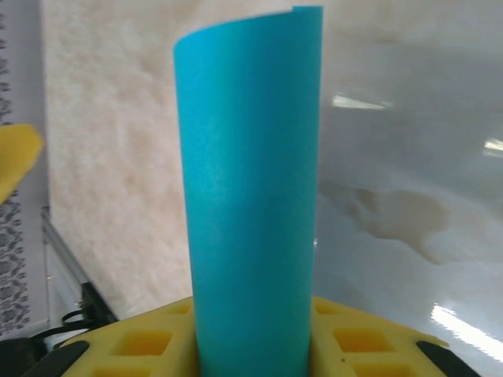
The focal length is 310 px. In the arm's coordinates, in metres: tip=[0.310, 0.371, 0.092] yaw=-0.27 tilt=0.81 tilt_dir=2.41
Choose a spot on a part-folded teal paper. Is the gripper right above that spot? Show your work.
Part-folded teal paper: at (248, 72)
Going straight down, the gripper lands at: (362, 249)
Gap right in the picture: about 0.025 m (measured parallel to the ground, though from here the point appears left of the landing spot)
Gap up in the picture: about 0.059 m
Picture right, in the arm's axes = (cos(yaw), sin(yaw)) = (cos(-0.27), sin(-0.27)) = (0.964, -0.267)
Picture up, in the arm's axes = (-sin(yaw), cos(yaw)) = (0.267, 0.964)
Move = gap right * picture right + gap up * picture up = 0.025 * (0.964, -0.267) + 0.059 * (0.267, 0.964) = (0.040, 0.050) m
Target = tip + move = (0.310, 0.371) + (0.040, 0.050) = (0.350, 0.421) m
Length of the move = sqrt(0.040^2 + 0.050^2) = 0.064 m
Lined up (within 0.02 m)? 0.064 >= 0.02, so no
